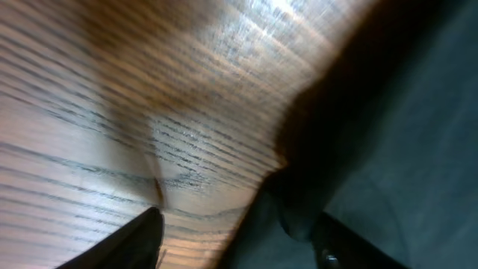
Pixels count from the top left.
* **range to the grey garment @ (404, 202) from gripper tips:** 94 mm
